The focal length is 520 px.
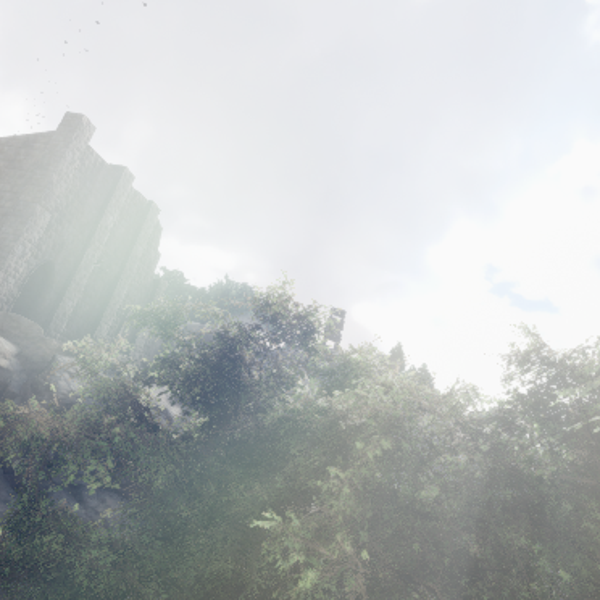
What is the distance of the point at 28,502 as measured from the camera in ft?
28.6

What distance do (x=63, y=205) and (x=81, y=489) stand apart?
1704cm

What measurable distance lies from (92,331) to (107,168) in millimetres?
10701

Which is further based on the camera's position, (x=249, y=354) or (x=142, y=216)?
(x=142, y=216)

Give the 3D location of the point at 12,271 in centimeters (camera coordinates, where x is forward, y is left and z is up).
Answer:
(2715, 1479, 165)

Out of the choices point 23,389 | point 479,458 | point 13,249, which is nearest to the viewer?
point 479,458

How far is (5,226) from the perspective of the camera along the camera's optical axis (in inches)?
1081

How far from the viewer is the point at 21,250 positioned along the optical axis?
2740cm

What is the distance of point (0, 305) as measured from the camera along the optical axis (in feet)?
88.6

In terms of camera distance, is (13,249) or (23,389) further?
(13,249)

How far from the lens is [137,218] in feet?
121

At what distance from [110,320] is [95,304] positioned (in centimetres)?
180

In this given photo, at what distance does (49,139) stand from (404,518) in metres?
30.6

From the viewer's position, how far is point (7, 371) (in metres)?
21.2

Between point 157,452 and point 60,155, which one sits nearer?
point 157,452

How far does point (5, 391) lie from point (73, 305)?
11915 millimetres

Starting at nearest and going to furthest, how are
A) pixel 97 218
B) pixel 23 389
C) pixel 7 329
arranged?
pixel 23 389, pixel 7 329, pixel 97 218

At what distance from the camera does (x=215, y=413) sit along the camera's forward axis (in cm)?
1126

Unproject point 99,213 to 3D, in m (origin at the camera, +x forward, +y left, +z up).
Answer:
(32.89, 12.72, 5.70)

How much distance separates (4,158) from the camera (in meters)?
29.6

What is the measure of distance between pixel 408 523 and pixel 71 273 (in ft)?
99.1

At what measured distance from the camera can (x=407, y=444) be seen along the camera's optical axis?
250 inches

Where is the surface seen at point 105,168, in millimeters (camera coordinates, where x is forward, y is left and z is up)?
(32539, 12317, 8551)
